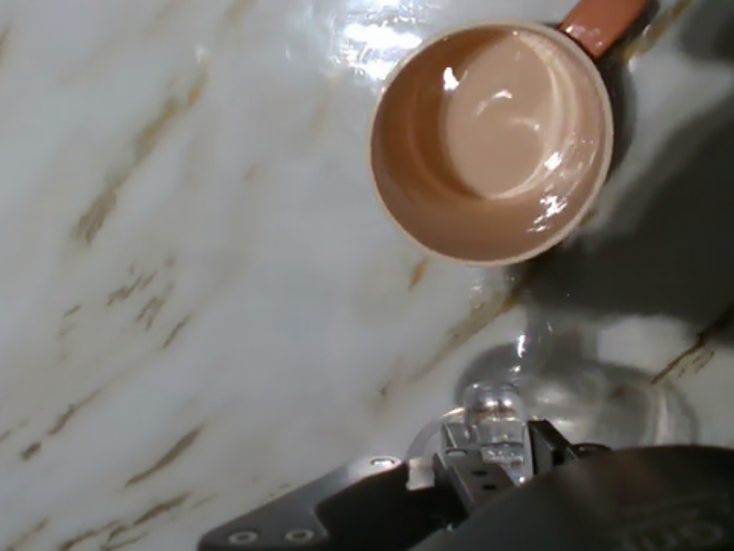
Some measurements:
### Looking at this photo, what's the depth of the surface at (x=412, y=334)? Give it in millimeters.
372 mm

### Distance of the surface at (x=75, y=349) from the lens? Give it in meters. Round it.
0.42 m

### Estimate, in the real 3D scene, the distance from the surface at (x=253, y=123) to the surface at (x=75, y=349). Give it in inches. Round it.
7 in

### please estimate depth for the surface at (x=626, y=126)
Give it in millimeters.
318 mm

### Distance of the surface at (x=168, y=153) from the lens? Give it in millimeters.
366 mm

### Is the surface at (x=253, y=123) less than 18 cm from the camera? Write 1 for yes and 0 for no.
0

